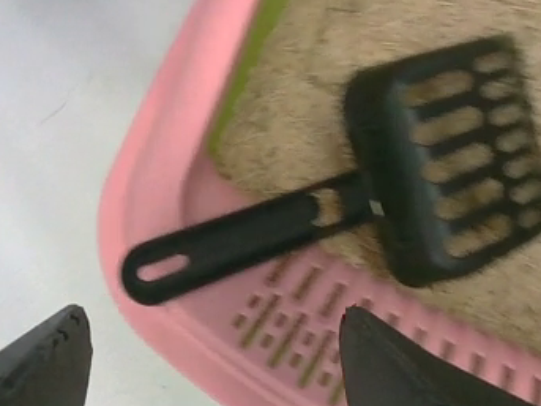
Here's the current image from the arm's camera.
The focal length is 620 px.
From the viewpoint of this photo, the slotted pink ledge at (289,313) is 0.238 meters away.
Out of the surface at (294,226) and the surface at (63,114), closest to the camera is the surface at (294,226).
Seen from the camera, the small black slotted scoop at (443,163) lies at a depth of 0.256 meters.
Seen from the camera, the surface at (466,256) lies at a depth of 0.256 meters.
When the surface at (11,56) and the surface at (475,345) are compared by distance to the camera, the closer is the surface at (475,345).
